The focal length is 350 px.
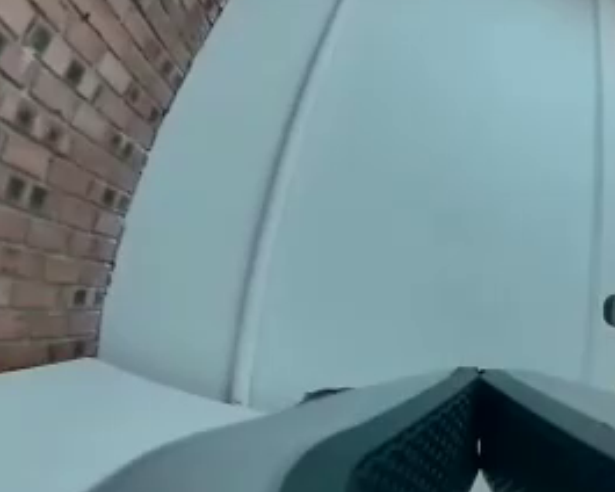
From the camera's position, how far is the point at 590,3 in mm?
825

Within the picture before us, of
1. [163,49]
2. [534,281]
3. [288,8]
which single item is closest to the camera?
[534,281]

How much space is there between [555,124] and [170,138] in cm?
108.5

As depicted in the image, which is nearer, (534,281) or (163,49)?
(534,281)

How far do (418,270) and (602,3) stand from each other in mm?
1252

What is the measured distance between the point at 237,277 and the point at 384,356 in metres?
0.39

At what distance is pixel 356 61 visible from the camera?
920 millimetres

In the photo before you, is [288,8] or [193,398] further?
[288,8]

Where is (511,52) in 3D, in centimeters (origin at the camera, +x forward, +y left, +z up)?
(84.9, -57.8, 60.5)

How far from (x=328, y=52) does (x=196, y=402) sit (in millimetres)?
911

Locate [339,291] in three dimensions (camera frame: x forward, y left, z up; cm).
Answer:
(85.1, -7.2, -10.6)

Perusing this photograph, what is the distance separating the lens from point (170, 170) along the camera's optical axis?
3.157 feet

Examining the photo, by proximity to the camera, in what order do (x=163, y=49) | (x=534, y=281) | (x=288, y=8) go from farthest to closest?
(x=288, y=8), (x=163, y=49), (x=534, y=281)

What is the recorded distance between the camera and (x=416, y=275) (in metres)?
0.82

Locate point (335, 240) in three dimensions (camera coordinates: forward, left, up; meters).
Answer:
(0.867, -0.064, 0.013)

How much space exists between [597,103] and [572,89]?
4.03 inches

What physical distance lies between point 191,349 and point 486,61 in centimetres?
110.6

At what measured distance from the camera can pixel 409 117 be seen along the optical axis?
0.87m

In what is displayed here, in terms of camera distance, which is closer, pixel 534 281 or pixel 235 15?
pixel 534 281

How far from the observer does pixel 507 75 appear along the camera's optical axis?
844mm

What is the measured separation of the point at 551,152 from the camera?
2.603 ft

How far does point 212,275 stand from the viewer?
2.979ft

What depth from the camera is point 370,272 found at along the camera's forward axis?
0.84 metres
